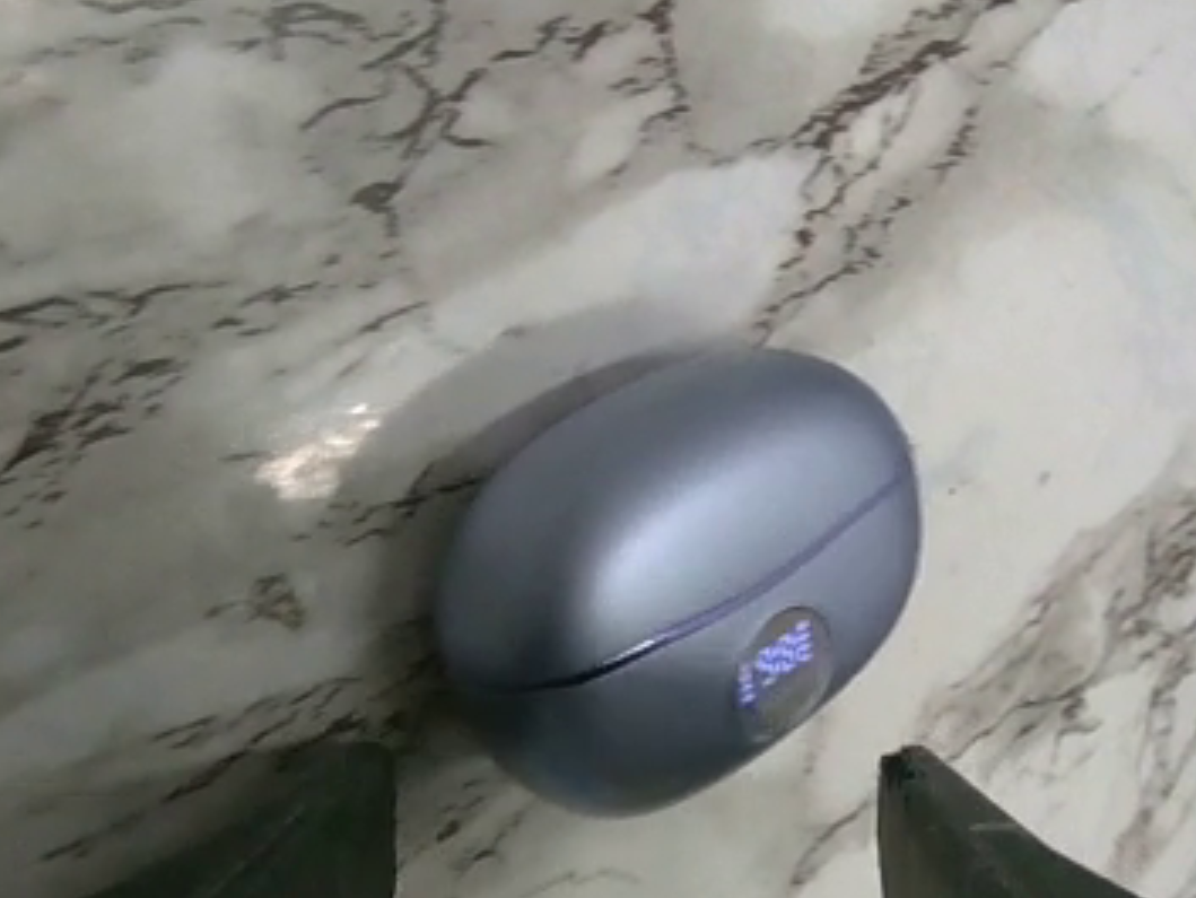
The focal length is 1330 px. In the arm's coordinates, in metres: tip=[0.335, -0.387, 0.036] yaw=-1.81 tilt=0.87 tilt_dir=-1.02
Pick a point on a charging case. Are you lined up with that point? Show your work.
Charging case: pixel (689, 560)
Where the gripper would land, going straight down: (630, 776)
Gap right in the image ≈ 0.004 m
Gap up in the image ≈ 0.027 m
Image right, in the arm's axes = (cos(yaw), sin(yaw)) = (cos(-1.81), sin(-1.81)) = (-0.237, -0.972)
Image up, in the arm's axes = (-sin(yaw), cos(yaw)) = (0.972, -0.237)
Move = gap right × image right + gap up × image up = 0.004 × (-0.237, -0.972) + 0.027 × (0.972, -0.237) = (0.025, -0.010) m
Target = tip + move = (0.335, -0.387) + (0.025, -0.010) = (0.360, -0.397) m
Length of the move = √(0.025² + (-0.010)²) = 0.027 m
Lined up (within 0.02 m)? 0.027 ≥ 0.02, so no
